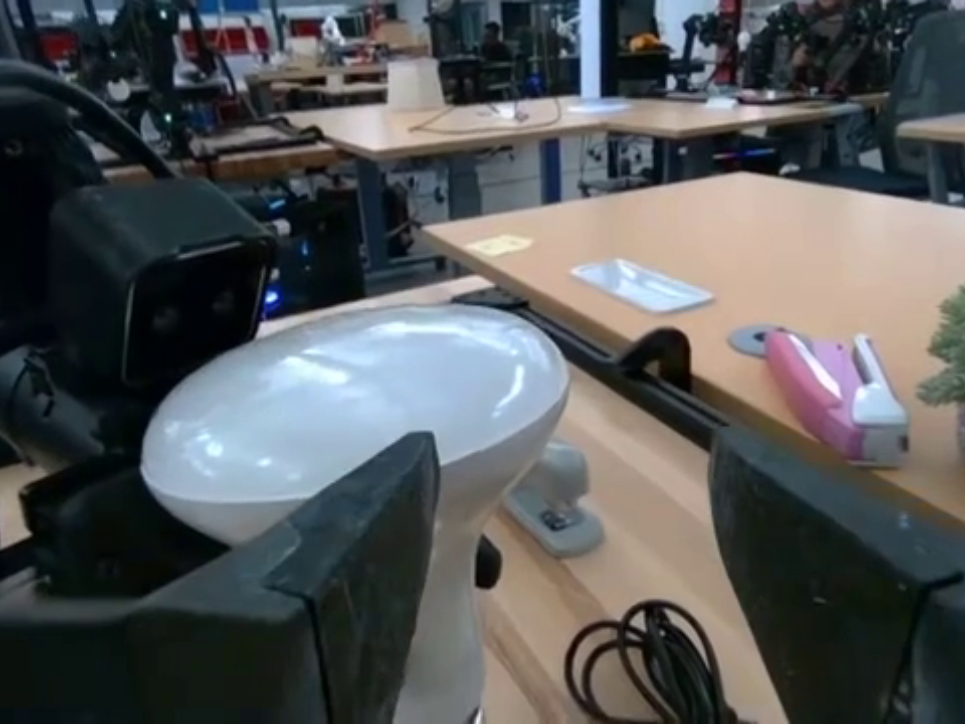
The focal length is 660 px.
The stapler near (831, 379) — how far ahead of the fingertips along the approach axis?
339 mm
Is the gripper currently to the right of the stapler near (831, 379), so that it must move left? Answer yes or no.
No
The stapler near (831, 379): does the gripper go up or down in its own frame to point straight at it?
Down
